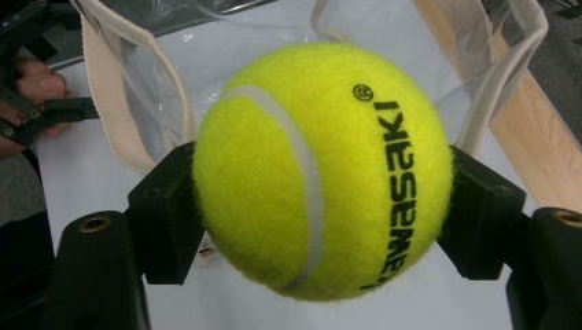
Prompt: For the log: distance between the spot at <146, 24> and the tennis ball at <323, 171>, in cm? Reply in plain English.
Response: In the real scene, the spot at <146, 24> and the tennis ball at <323, 171> are separated by 35.7cm, point to point.

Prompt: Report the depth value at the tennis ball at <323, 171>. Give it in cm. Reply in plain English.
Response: The camera is separated from the tennis ball at <323, 171> by 6.0cm.

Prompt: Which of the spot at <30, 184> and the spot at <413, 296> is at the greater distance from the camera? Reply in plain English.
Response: Comparing the spot at <413, 296> and the spot at <30, 184>, the more distant object is the spot at <30, 184>.

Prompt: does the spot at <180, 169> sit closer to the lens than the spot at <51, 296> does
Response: no

